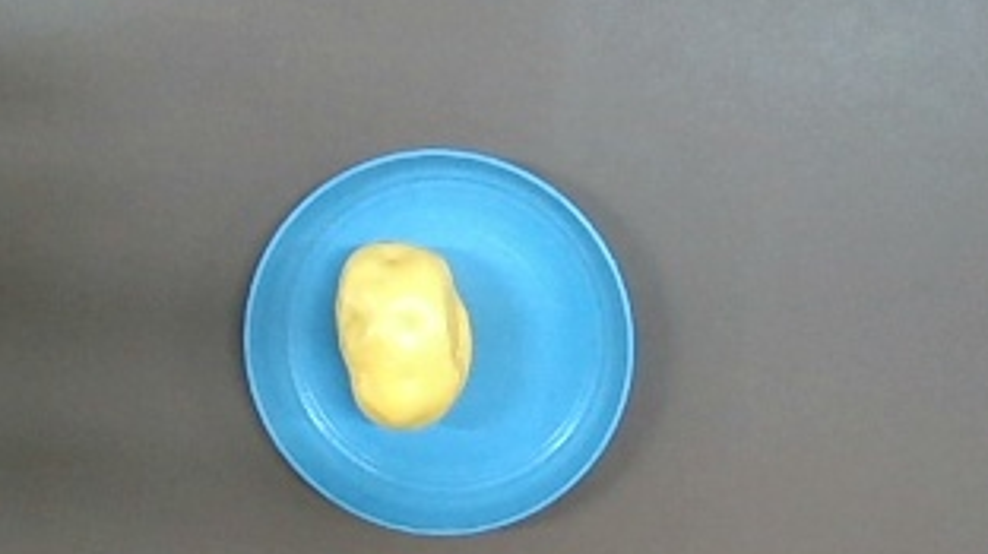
40cm of clearance, enough for the plate at (539, 406)?
Answer: Yes
Let me know the length of the yellow potato at (400, 311). I need it in cm.
Answer: 8.9cm
Estimate depth: the plate at (539, 406). I need it in cm.
Answer: 64.1cm
To grasp the yellow potato at (400, 311), what opening width is needed in cm?
Answer: 6.2cm
Quick one: depth of the yellow potato at (400, 311) in cm?
Answer: 58.4cm
How far is the yellow potato at (400, 311) away from the plate at (539, 406) in cm?
Answer: 9.9cm
